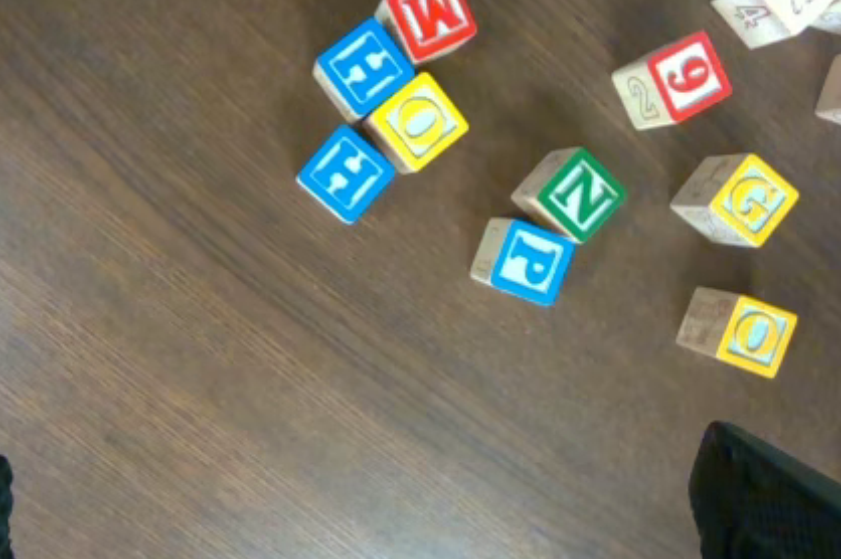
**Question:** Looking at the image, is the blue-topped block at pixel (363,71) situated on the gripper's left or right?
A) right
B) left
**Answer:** A

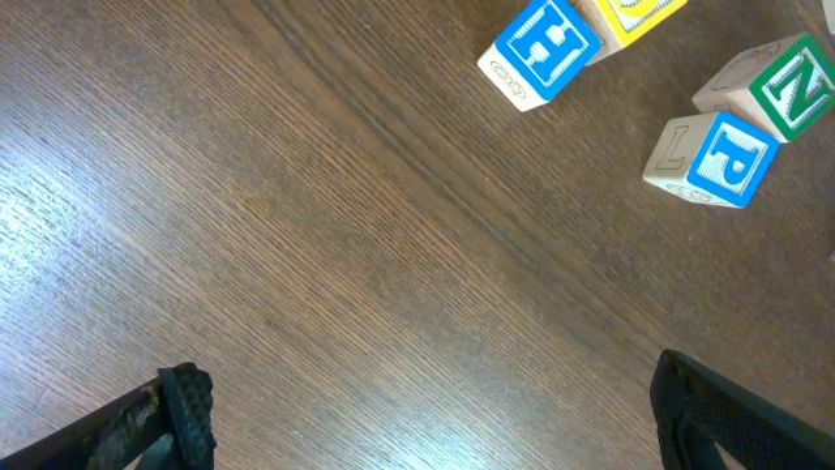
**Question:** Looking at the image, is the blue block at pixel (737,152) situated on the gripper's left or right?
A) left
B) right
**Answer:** B

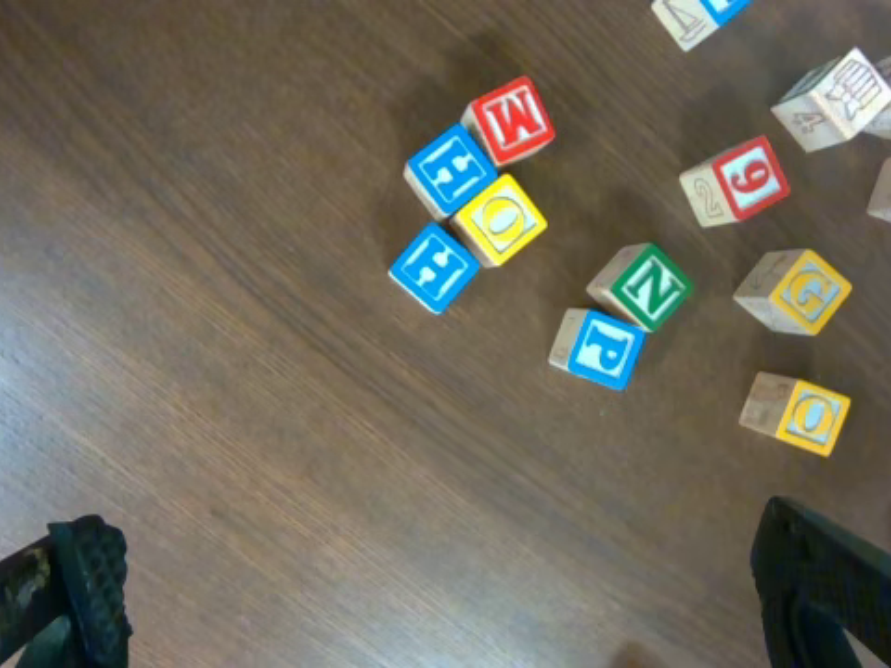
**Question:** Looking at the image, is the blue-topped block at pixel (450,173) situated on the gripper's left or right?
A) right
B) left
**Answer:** A

